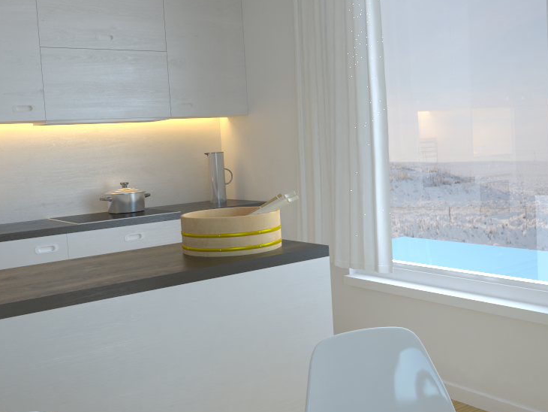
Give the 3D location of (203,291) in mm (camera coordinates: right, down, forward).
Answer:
(-228, 274, 2145)

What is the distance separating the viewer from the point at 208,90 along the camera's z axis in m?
4.41

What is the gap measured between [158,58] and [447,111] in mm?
1880

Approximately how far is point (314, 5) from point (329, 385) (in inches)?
111

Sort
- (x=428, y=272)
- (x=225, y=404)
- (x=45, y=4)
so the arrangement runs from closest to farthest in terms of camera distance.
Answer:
(x=225, y=404) < (x=428, y=272) < (x=45, y=4)

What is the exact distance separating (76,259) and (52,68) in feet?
5.69

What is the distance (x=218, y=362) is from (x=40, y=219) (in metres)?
2.40

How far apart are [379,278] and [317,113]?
1017 mm

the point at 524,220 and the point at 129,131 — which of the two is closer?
the point at 524,220

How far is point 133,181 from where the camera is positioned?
454cm

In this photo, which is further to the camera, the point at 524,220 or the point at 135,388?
the point at 524,220

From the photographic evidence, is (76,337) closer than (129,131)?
Yes

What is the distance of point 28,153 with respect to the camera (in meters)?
4.13

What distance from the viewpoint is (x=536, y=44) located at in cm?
291

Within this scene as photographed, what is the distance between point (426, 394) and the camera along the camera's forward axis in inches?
59.7

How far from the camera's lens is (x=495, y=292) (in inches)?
125

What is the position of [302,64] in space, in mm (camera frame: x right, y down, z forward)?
(170, -854, 3988)

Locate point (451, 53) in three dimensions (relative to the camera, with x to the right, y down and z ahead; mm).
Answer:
(879, -757, 3278)

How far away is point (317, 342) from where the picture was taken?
95.8 inches

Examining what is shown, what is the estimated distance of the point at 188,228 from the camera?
94.7 inches

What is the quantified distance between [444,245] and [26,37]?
2561mm

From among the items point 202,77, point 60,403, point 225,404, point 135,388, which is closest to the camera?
point 60,403

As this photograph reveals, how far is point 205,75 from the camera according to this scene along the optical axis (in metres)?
4.40
